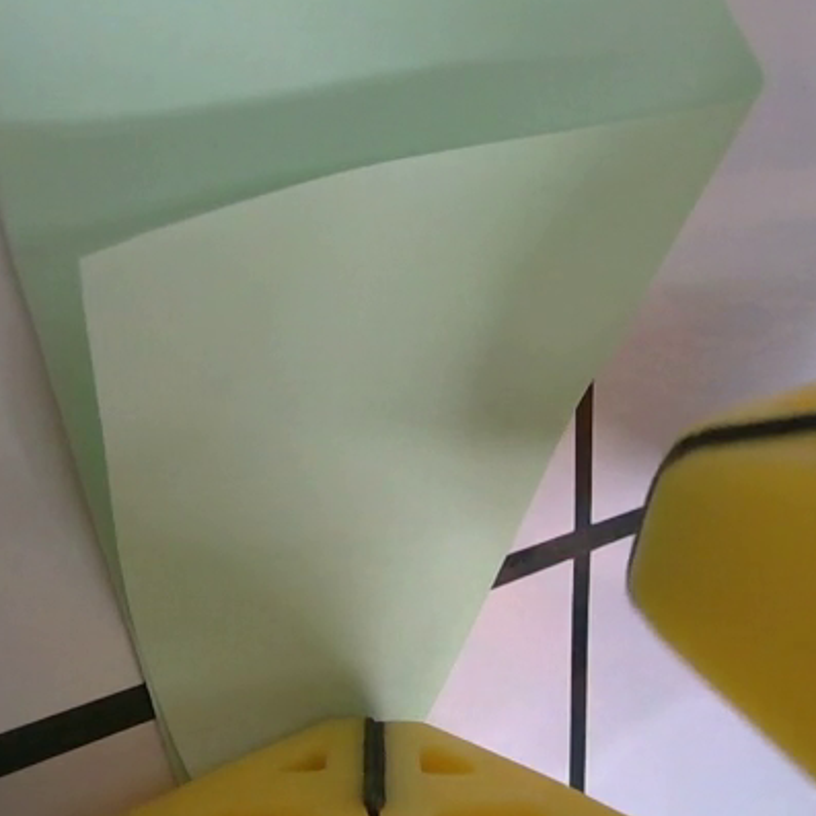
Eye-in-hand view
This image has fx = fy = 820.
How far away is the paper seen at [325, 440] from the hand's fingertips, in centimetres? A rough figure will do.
4

